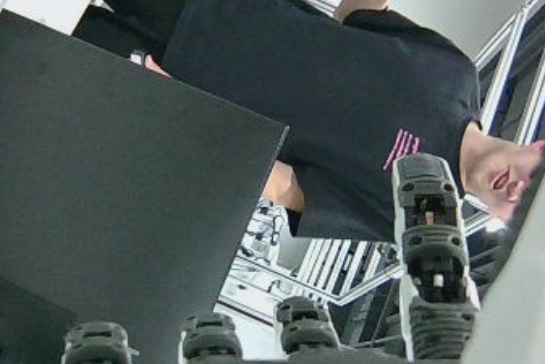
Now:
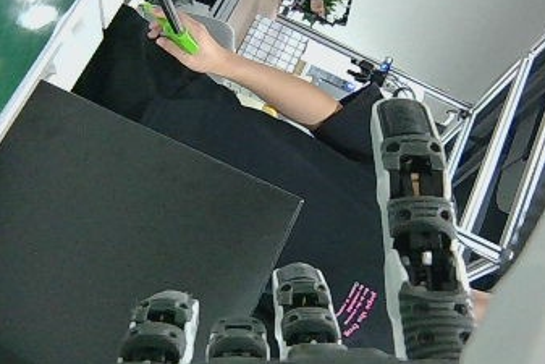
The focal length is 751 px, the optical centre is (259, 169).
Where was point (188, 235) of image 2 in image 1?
[177, 163]
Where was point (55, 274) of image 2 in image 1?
[50, 205]
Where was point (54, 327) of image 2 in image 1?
[51, 257]
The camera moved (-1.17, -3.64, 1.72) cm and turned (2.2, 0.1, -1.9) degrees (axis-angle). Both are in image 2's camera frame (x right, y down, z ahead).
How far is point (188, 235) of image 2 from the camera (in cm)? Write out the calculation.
In image 1: (177, 163)
Lens distortion: small
With the camera's turn undone = (177, 163) rotated by (-2.2, -0.1, 1.9) degrees = (175, 189)
Shift in y = 189 − 235 = -46 px
Pixels from centre = 189 − 169 = 20 px
Depth = (focal length × move down − pixels from centre × move ahead) / shift = (751 × (-3.64) − 20 × 1.72) / (-46) = (-2733.64 − 34.4) / (-46) = -2768.04 / (-46) = 60.2 cm
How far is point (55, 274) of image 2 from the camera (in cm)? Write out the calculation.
In image 1: (50, 205)
Lens distortion: small
With the camera's turn undone = (50, 205) rotated by (-2.2, -0.1, 1.9) degrees = (47, 227)
Shift in y = 227 − 274 = -47 px
Pixels from centre = 227 − 169 = 58 px
Depth = (focal length × move down − pixels from centre × move ahead) / shift = (751 × (-3.64) − 58 × 1.72) / (-47) = (-2733.64 − 99.76) / (-47) = -2833.4 / (-47) = 60.3 cm
